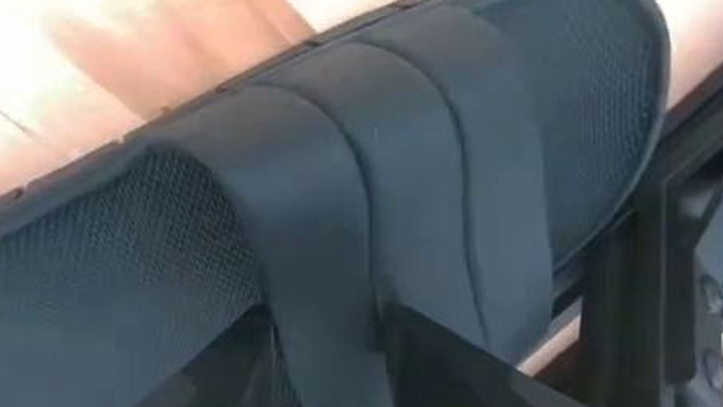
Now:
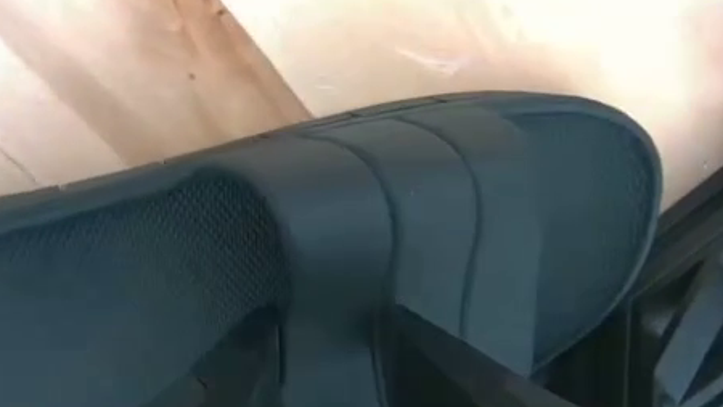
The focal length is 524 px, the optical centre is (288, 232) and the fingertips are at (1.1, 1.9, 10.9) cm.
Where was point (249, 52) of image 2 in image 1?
out of view
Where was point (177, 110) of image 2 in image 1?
[158, 33]
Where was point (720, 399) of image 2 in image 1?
out of view
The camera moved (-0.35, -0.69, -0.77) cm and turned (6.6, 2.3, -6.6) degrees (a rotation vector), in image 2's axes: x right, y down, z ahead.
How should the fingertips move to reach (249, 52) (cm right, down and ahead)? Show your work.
Same point in image 1: out of view, so can't triangulate
Depth by eye ≈ 13.7 cm
Right of the camera = (x - centre x) × depth / focal length = (249 - 288) × 13.7 / 524 = -1.0 cm
Down from the camera = (y - centre y) × depth / focal length = (52 - 232) × 13.7 / 524 = -4.7 cm
Offset = (right, down, depth) - fingertips = (-1.0, -4.7, 13.7) - (1.1, 1.9, 10.9) = (-2.1, -6.6, 2.8) cm
Between the fingers? no
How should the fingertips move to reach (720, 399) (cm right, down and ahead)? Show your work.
Same point in image 1: out of view, so can't triangulate
Depth by eye ≈ 17.8 cm
Right of the camera ≈ 14.9 cm
Down from the camera ≈ 5.8 cm
Offset = (right, down, depth) - fingertips = (14.9, 5.8, 17.8) - (1.1, 1.9, 10.9) = (13.8, 3.9, 6.9) cm
Between the fingers? no
